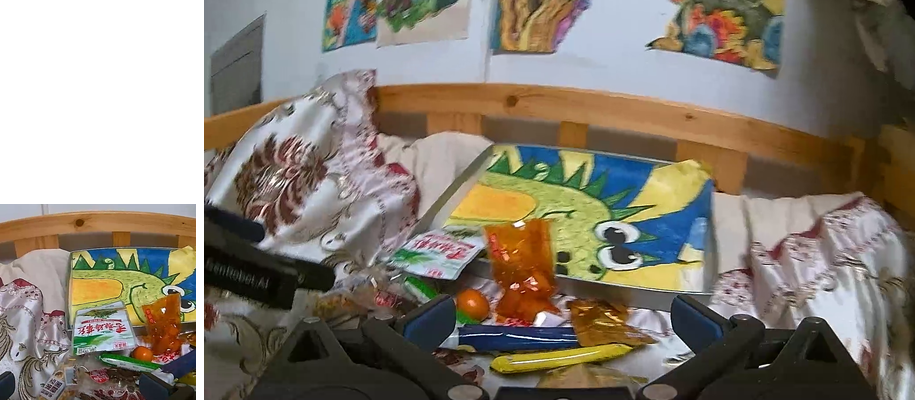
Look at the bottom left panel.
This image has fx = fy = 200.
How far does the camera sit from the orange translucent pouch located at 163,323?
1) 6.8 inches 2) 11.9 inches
2) 11.9 inches
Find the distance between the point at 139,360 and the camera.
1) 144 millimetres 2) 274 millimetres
2) 274 millimetres
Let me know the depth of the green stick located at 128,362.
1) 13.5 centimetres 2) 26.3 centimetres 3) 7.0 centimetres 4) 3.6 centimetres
2) 26.3 centimetres
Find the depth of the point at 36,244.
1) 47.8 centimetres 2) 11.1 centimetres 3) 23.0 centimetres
1) 47.8 centimetres
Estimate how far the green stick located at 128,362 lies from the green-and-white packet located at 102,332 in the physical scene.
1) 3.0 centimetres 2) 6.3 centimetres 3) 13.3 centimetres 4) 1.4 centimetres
2) 6.3 centimetres
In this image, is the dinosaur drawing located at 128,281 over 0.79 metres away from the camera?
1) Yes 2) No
2) No
